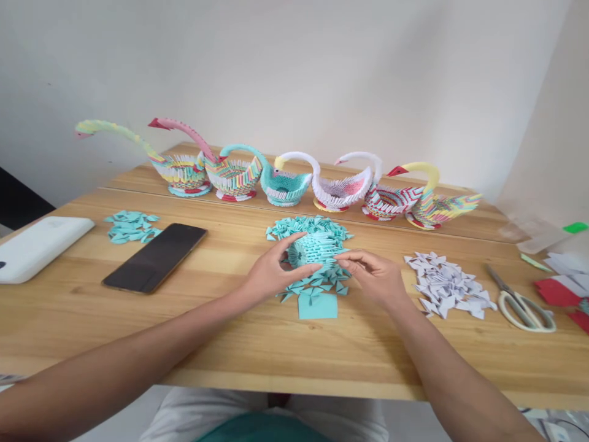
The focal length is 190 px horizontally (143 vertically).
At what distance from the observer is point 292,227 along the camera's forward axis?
1.416 ft

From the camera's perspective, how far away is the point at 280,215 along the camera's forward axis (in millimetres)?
477

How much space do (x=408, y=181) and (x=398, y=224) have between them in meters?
0.219

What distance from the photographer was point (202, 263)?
35.8cm

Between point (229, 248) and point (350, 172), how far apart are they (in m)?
0.528

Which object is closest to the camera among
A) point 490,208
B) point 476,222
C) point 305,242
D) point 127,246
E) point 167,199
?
point 305,242

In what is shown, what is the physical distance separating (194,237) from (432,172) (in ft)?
1.758

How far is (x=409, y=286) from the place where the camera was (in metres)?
0.368

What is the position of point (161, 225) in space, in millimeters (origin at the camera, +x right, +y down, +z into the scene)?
(-276, 12, 422)

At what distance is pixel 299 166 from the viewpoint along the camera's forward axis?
649 millimetres

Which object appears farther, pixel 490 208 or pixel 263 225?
pixel 490 208

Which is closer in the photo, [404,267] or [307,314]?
[307,314]

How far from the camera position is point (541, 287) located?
38.7cm

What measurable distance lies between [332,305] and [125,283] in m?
0.390

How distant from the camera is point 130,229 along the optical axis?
0.395 metres

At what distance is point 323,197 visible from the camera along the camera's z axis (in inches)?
17.92

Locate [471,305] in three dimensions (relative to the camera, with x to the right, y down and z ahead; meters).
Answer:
(0.331, 0.208, 0.340)

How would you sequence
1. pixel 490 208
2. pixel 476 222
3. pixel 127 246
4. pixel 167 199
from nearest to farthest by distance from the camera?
pixel 127 246 < pixel 167 199 < pixel 476 222 < pixel 490 208

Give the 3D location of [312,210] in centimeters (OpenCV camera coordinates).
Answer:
(4.9, -3.9, 51.0)

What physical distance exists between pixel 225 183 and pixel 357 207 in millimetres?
356

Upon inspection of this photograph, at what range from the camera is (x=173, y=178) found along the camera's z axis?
0.449m

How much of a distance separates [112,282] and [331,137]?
2.622 ft

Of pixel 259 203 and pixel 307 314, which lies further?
pixel 259 203
